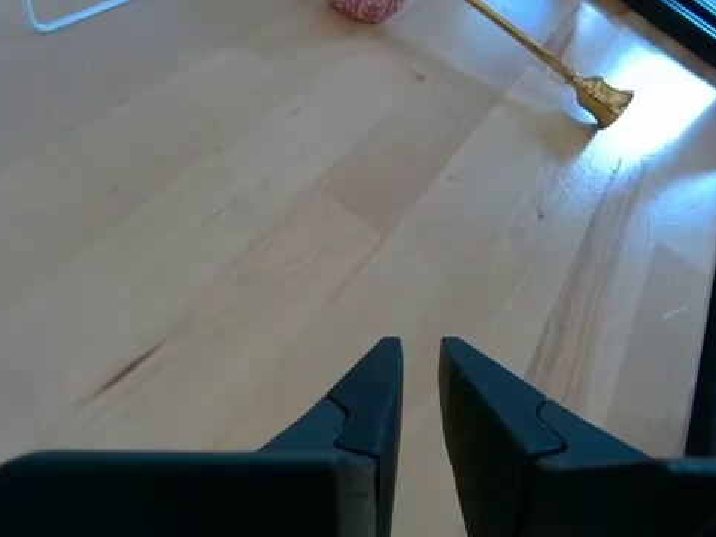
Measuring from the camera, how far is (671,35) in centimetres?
49.0

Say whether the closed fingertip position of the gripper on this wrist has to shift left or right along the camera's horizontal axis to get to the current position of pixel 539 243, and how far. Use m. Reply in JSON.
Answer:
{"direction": "right", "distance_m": 0.093}

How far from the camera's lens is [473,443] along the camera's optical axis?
0.078m

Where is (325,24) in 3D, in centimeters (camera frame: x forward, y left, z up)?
(31.8, 2.1, 16.0)

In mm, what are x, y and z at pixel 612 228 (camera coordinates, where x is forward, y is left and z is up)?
(308, -165, 26)

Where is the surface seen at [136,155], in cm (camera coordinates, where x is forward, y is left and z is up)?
(22.7, 10.2, 5.2)

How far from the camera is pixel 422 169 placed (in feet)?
0.917

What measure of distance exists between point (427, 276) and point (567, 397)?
0.092m

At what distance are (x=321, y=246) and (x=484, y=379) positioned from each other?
160mm

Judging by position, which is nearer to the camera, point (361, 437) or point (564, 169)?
point (361, 437)

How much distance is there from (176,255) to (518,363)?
6.59 inches

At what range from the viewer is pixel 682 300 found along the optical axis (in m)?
0.297

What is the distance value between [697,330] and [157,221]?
0.311 m

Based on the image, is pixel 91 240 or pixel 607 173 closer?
pixel 91 240

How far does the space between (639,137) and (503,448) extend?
1.278ft

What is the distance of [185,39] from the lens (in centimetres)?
27.3

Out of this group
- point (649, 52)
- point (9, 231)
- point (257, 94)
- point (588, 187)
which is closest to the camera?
point (9, 231)

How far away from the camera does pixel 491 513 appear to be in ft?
0.233

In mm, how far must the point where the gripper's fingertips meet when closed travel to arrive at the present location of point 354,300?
116

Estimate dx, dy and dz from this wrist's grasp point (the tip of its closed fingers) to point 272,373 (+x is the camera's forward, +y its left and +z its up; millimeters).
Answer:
(88, 48, -23)

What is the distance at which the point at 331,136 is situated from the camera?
270mm

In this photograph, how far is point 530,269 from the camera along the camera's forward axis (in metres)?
0.268

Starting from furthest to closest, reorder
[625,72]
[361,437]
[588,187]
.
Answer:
[625,72] → [588,187] → [361,437]

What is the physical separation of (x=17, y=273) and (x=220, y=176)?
0.302ft

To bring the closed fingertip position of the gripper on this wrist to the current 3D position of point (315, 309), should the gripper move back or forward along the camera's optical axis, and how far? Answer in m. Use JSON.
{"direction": "forward", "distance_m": 0.107}

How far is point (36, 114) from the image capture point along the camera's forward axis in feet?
0.726

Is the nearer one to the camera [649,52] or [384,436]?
[384,436]
